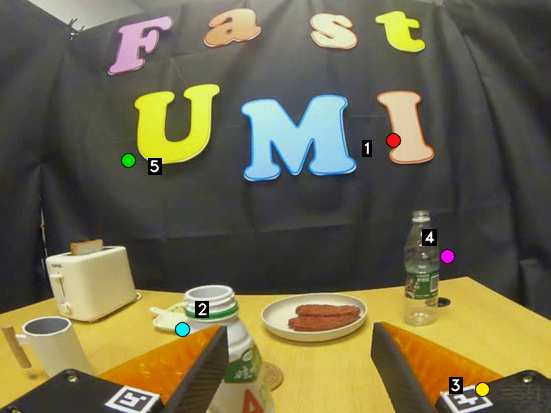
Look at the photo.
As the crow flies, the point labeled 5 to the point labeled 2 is 76.3 cm.
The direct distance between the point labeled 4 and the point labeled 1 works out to 46.5 cm.
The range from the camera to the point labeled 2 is 47.8 cm.
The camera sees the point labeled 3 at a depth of 5.8 cm.
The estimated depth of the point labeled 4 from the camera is 82.1 cm.
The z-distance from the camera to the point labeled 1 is 87.6 cm.
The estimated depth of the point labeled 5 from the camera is 97.9 cm.
